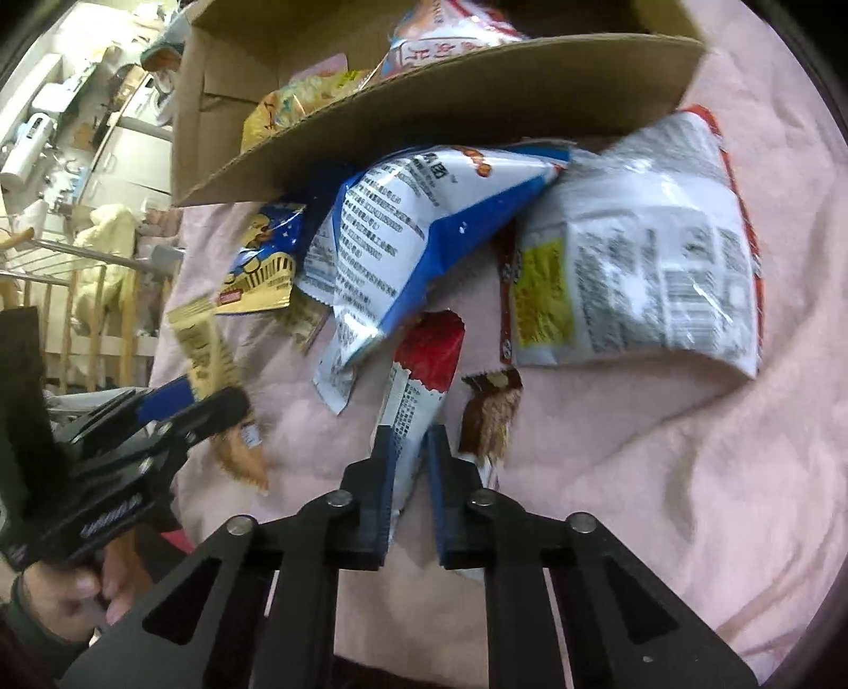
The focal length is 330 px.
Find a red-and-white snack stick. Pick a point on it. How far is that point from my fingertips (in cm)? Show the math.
Where the fingertips would meet: at (414, 442), depth ≈ 12.9 cm
Red-and-white snack stick: at (424, 371), depth ≈ 12.2 cm
Ahead = object depth - fingertip depth = 12.2 - 12.9 = -0.7 cm
Right of the fingertips ≈ 0.4 cm
Down from the fingertips ≈ -2.9 cm
Distance = √(ahead² + right² + down²) = √((-0.7)² + 0.4² + (-2.9)²) = 3.0 cm
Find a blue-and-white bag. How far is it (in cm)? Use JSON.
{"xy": [402, 227], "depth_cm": 9.3}
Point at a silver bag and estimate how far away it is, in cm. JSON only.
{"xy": [646, 254], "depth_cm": 7.1}
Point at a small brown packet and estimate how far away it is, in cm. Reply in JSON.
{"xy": [489, 414], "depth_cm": 12.2}
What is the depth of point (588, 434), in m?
0.110
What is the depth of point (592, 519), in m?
0.065
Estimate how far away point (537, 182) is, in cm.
8.4
